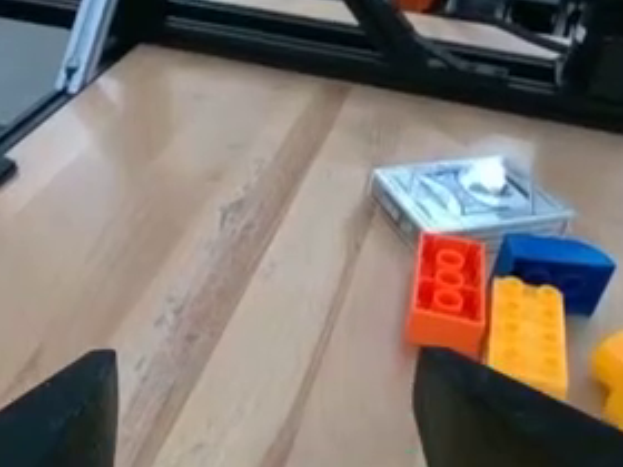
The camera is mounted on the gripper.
(1) What is the distance between the camera and the spot at pixel <127, 199> in m? Number only.
Solution: 0.411
(2) What is the distance between the camera and the spot at pixel <483, 448> in m? Number only.
Solution: 0.088
(3) What is the distance between the camera and the spot at pixel <468, 5> in m? Number only.
Solution: 2.541
(4) What is the distance between the camera and the spot at pixel <43, 359> in m? Number only.
Solution: 0.303
